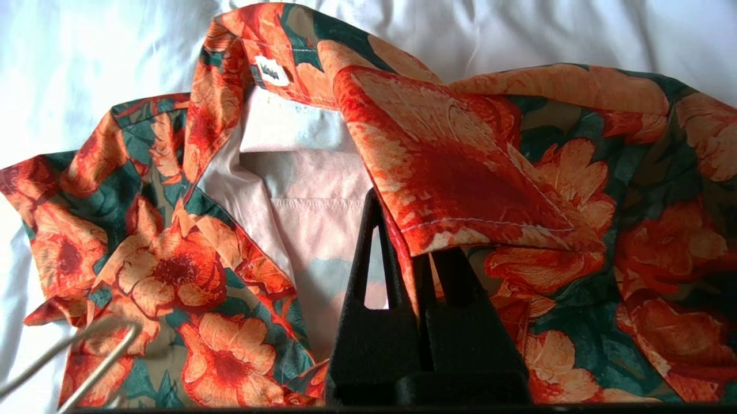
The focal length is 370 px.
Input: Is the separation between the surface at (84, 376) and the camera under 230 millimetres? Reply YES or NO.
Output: NO
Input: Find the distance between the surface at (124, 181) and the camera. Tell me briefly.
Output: The distance from the camera to the surface at (124, 181) is 35.7 centimetres.
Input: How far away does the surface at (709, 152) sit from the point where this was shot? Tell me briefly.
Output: The camera sees the surface at (709, 152) at a depth of 22.4 centimetres.
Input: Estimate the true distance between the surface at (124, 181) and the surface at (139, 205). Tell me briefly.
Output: The distance separating the surface at (124, 181) and the surface at (139, 205) is roughly 2.9 centimetres.
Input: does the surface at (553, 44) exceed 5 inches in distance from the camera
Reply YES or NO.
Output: YES
